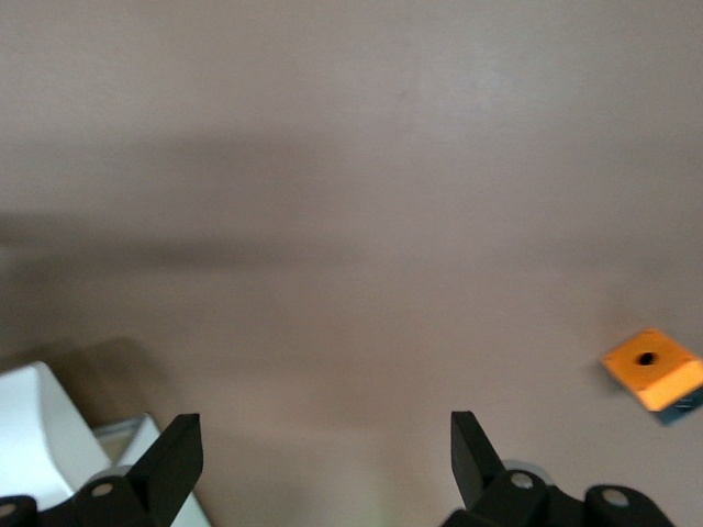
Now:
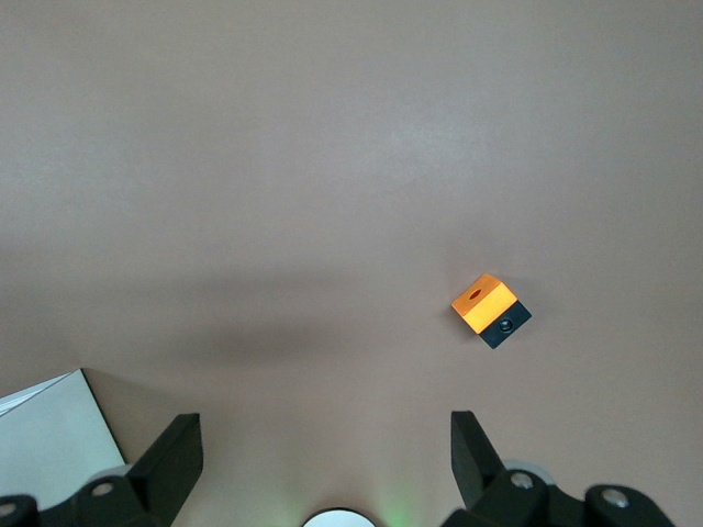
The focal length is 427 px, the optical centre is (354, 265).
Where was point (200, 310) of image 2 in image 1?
[303, 354]
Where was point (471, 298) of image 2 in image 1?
[641, 363]
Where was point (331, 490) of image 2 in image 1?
out of view
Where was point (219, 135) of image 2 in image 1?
[350, 138]
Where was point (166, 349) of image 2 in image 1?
[257, 396]
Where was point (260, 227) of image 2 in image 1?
[392, 262]
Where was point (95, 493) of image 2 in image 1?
on the gripper
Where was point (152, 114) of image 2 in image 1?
[257, 101]
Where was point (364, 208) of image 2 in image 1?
[526, 245]
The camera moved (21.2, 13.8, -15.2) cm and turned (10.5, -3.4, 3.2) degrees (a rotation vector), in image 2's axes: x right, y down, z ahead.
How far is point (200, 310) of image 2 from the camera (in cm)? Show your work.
In image 1: (303, 354)
Lens distortion: small
Corrected for the turn = (303, 354) rotated by (-10.5, 3.4, -3.2) degrees = (334, 441)
Shift in x = 334 - 200 = 134 px
Pixels from centre = 334 - 354 = -20 px
Depth = (focal length · move right - pixels from centre · move ahead) / shift = (427 · 21.2 - (-20) · (-15.2)) / 134 = (9052.4 - 304) / 134 = 8748.4 / 134 = 65.3 cm
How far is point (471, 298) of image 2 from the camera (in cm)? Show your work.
In image 1: (641, 363)
Lens distortion: small
Corrected for the turn = (641, 363) rotated by (-10.5, 3.4, -3.2) degrees = (706, 437)
Shift in x = 706 - 471 = 235 px
Pixels from centre = 706 - 354 = 352 px
Depth = (focal length · move right - pixels from centre · move ahead) / shift = (427 · 21.2 - 352 · (-15.2)) / 235 = (9052.4 - (-5350.4)) / 235 = 14402.8 / 235 = 61.3 cm
